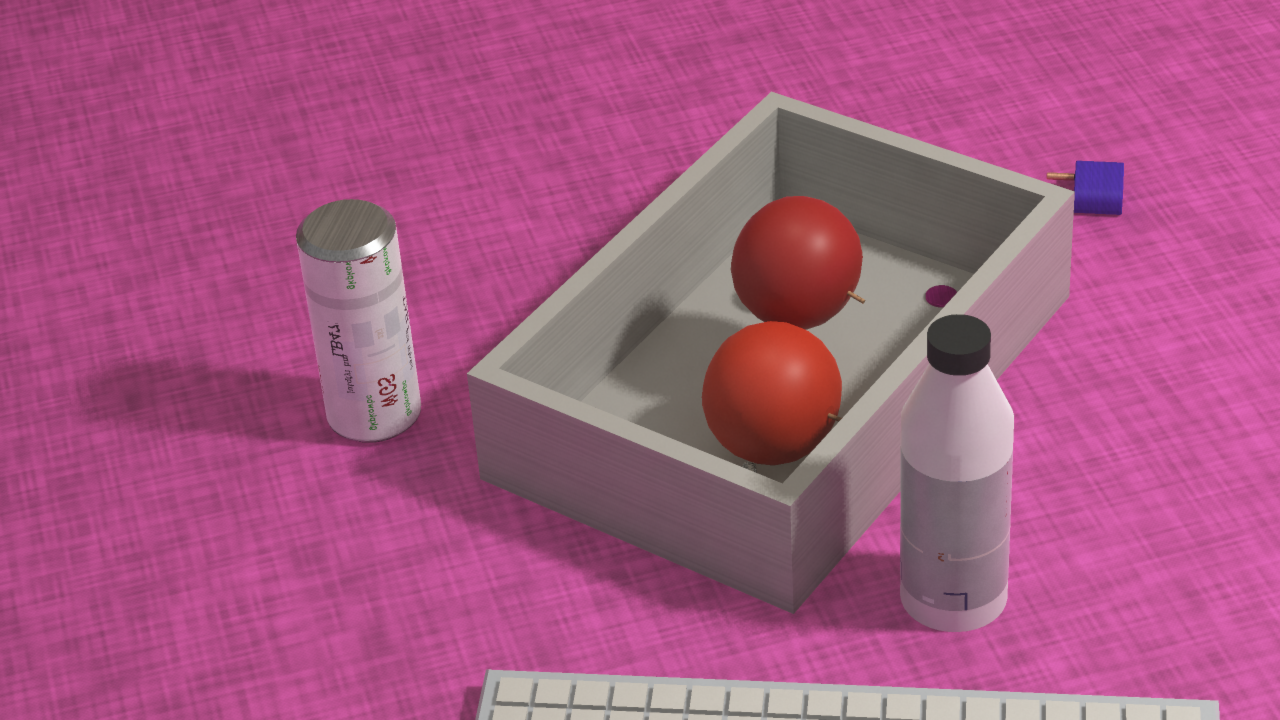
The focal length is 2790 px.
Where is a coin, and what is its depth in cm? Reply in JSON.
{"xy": [939, 295], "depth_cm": 160.8}
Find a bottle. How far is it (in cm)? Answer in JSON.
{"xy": [956, 483], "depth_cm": 134.3}
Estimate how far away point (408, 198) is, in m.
1.719
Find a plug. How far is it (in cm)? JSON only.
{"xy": [1096, 186], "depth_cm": 165.9}
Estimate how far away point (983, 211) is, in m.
1.592
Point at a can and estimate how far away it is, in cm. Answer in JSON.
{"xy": [359, 319], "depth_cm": 148.4}
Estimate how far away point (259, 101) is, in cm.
181.0
